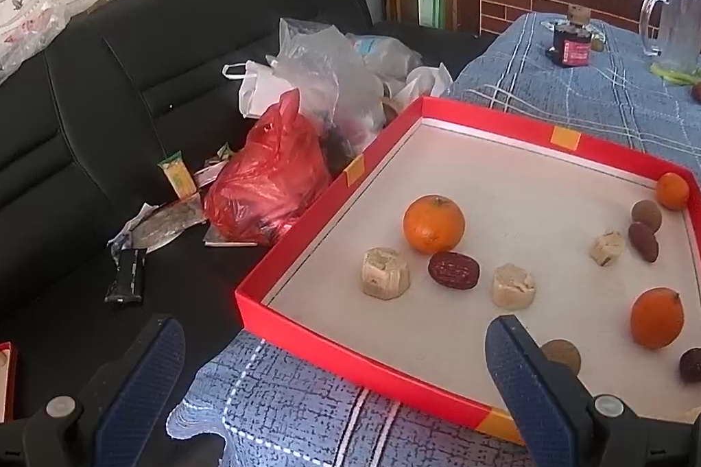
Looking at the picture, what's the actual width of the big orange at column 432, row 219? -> 3.4cm
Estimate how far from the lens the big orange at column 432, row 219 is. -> 22.2cm
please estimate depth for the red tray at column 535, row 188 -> 28.6cm
